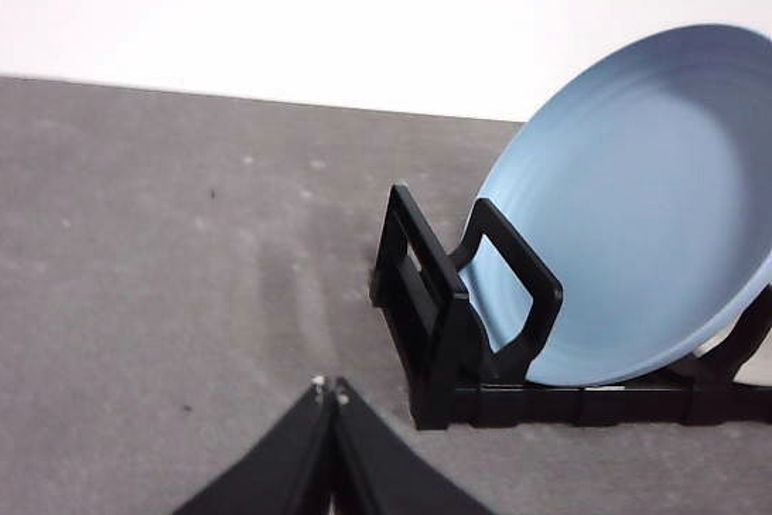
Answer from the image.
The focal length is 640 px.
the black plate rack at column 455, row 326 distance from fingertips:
16 cm
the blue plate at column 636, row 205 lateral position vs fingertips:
16 cm right
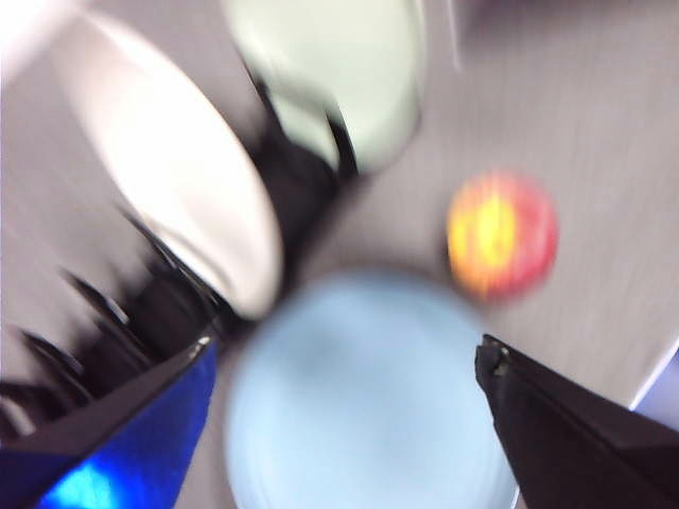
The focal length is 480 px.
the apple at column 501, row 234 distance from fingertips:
17 cm
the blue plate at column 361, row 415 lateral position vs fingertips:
1 cm right
